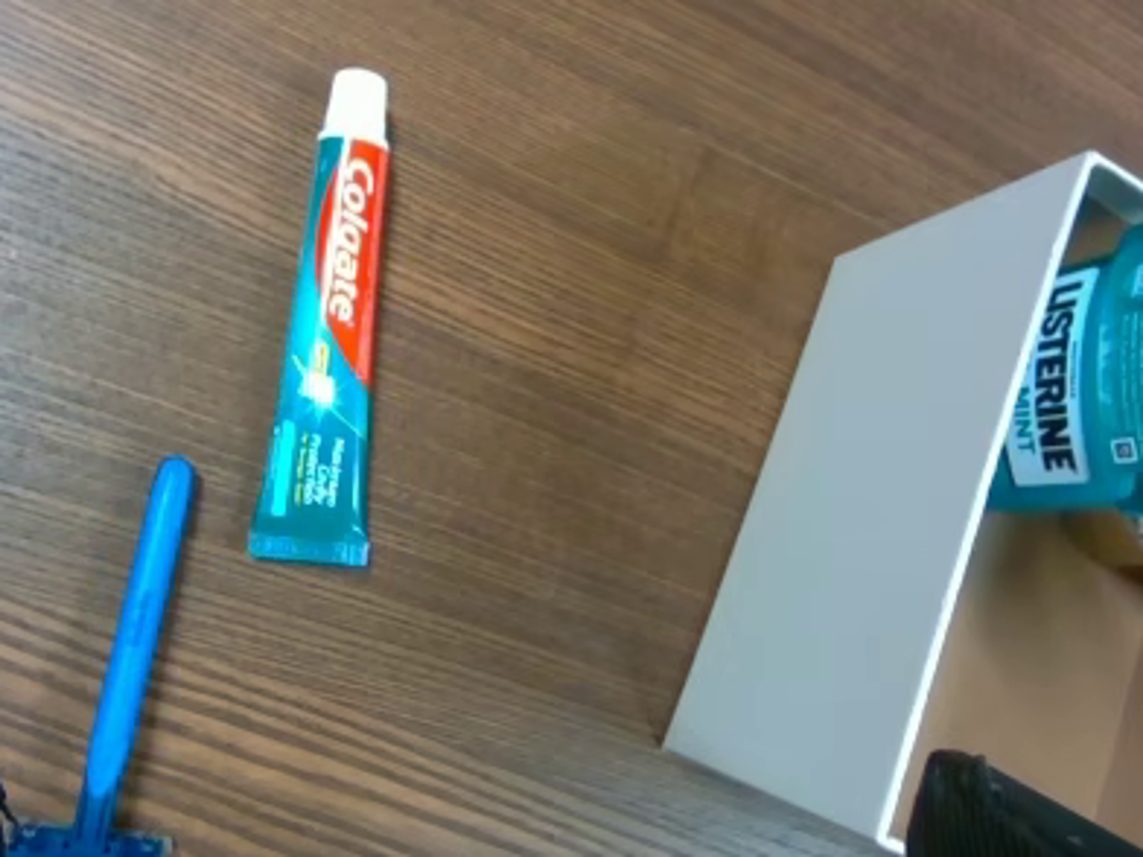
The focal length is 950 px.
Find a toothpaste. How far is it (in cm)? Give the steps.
Location: (307, 520)
Endpoints: (309, 560), (331, 94)
Size in the image = √((331 − 309)² + (560 − 94)²) = 467 px
Physical size ≈ 13.6 cm
Depth = focal length × physical size ÷ size in the image = 950 × 13.6 ÷ 467 = 27.7 cm
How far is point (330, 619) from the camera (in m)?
0.279
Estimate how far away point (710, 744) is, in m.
0.281
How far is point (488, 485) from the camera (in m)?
0.296
